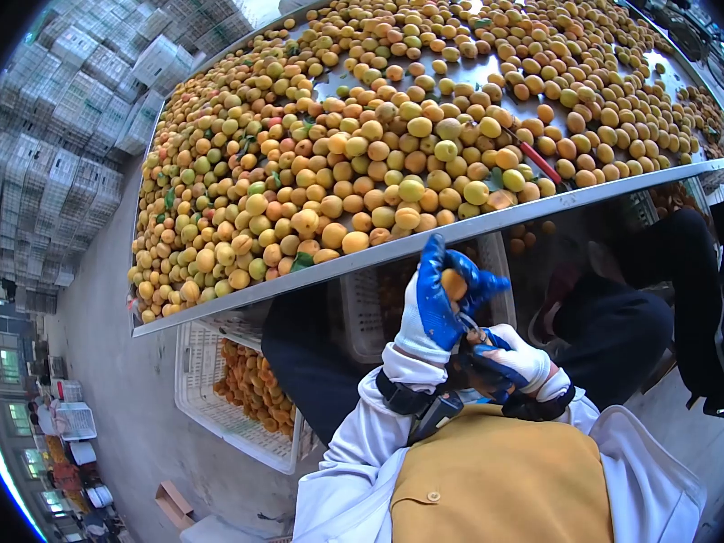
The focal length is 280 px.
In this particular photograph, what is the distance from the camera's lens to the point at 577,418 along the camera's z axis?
262 millimetres

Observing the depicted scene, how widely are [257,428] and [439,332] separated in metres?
0.806

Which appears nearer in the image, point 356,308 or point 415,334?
point 415,334

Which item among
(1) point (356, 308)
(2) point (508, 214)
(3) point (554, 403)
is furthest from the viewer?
(1) point (356, 308)

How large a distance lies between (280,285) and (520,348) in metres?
0.381

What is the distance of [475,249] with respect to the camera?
2.505 ft

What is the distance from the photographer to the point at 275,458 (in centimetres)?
64.6

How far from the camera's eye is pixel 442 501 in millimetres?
181

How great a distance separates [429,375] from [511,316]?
1.019 ft

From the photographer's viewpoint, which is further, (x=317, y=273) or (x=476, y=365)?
(x=317, y=273)

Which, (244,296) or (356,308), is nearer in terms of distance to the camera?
(244,296)

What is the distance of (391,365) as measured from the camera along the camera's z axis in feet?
1.017

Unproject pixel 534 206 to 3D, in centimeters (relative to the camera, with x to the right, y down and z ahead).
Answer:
(26.3, -10.0, 35.8)

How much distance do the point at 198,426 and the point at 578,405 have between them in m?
1.497

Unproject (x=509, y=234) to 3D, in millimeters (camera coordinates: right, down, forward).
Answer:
(420, -108, 711)

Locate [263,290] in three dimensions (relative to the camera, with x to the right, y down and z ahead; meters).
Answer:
(-0.176, 0.033, 0.473)

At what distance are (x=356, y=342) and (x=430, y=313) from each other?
0.343m

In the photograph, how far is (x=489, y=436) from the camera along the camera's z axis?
259mm

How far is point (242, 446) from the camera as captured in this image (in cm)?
65.9

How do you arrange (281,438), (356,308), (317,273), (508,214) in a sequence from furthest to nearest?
(281,438), (356,308), (317,273), (508,214)

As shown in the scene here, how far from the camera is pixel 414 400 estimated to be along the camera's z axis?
29.7 cm

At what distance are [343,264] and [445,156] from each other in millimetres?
243

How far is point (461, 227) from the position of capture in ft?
1.260
